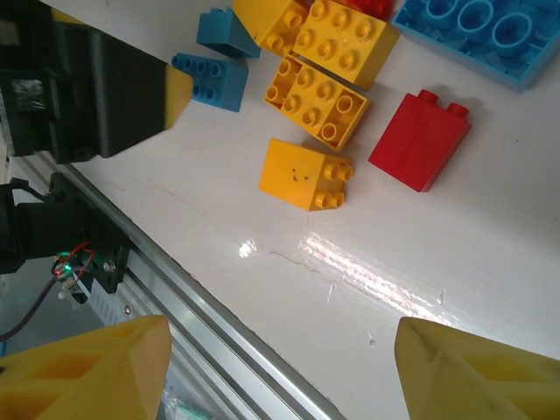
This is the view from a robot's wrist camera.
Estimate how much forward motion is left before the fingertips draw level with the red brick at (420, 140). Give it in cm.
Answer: Along the tool axis, the red brick at (420, 140) sits beyond the tool tip by 9.3 cm.
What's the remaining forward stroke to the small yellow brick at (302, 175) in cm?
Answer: The approach-axis offset between the TCP and the small yellow brick at (302, 175) is 10.6 cm.
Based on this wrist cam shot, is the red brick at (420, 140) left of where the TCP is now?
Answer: no
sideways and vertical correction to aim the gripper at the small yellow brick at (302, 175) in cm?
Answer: Relative to where the gripper currently aims, the small yellow brick at (302, 175) lies 1.1 cm right and 0.5 cm up.
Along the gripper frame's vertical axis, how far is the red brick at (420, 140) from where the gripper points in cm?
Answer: In the eye-in-hand camera, the up/down gap between the gripper's aim and the red brick at (420, 140) is 2.8 cm up.
